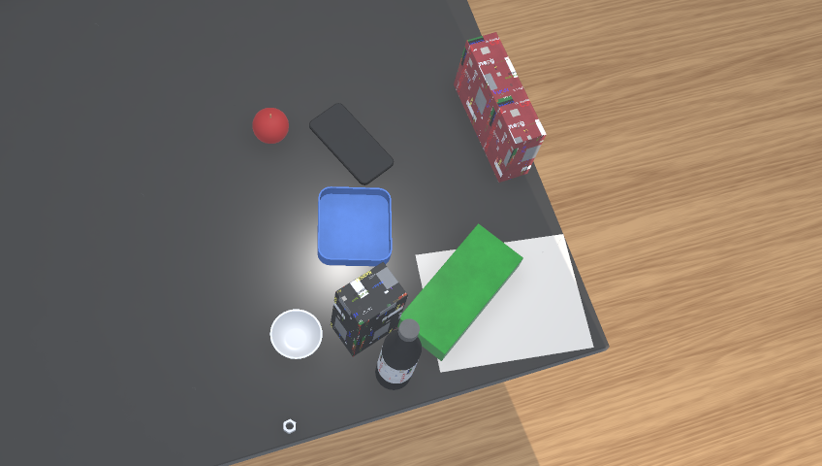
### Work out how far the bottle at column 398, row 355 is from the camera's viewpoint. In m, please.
1.65

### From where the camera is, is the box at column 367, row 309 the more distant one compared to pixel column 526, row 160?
No.

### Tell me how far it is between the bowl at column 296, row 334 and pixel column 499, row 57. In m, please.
0.59

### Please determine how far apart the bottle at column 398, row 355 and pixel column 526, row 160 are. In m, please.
0.47

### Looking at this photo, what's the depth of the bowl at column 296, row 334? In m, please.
1.81

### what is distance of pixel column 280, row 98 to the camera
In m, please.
1.98

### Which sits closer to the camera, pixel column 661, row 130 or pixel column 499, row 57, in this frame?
pixel column 499, row 57

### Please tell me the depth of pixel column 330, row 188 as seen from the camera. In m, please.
1.90

